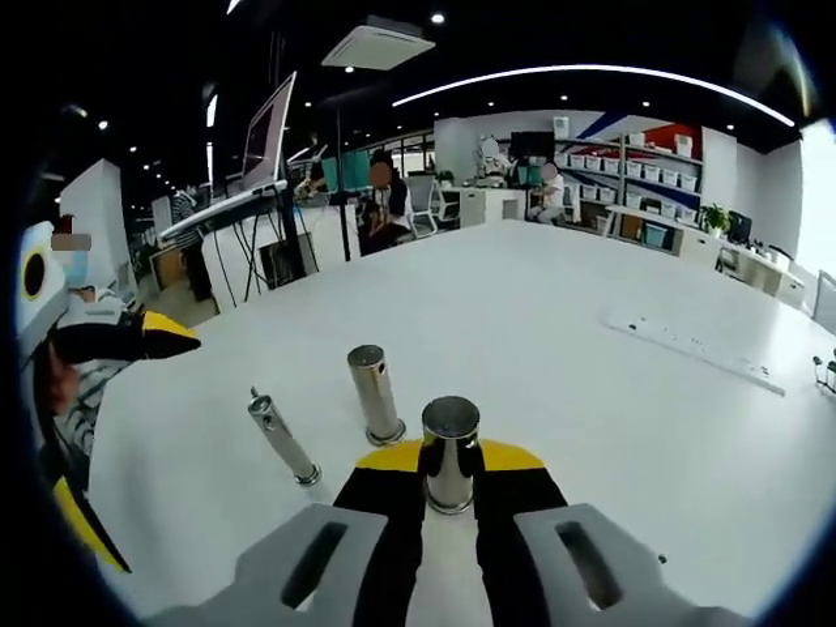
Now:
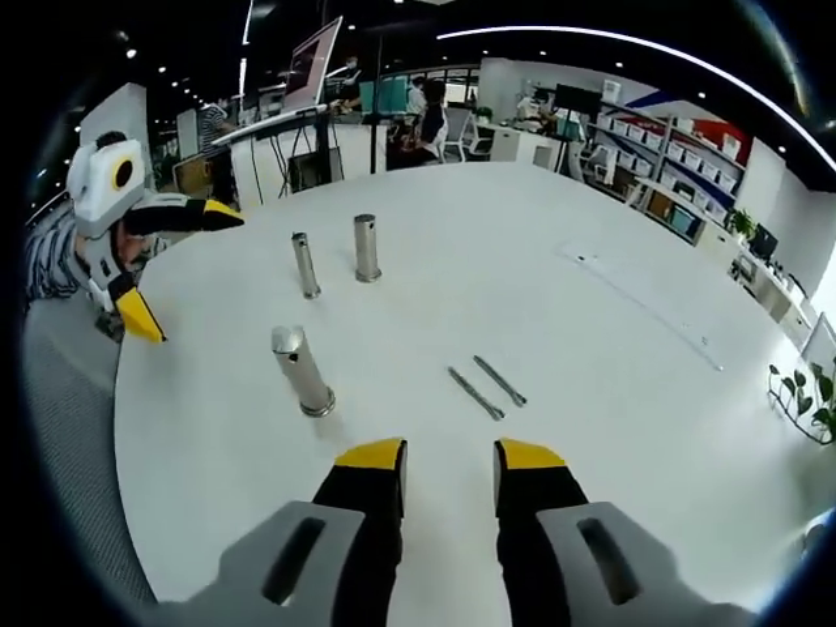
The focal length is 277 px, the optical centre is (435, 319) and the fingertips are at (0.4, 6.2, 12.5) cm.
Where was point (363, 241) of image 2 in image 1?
[373, 390]
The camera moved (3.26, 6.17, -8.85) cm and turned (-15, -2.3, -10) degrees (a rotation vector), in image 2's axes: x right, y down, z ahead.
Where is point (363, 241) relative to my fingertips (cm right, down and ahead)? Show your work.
In image 1: (373, 390)
Lens distortion: too large to triangulate
Depth ~ 23.7 cm
Right of the camera ~ -6.5 cm
Down from the camera ~ -7.1 cm
From the fingertips = (right, down, depth) - fingertips = (-6.5, -7.1, 23.7) - (0.4, 6.2, 12.5) = (-6.9, -13.3, 11.2) cm
Between the fingers? no
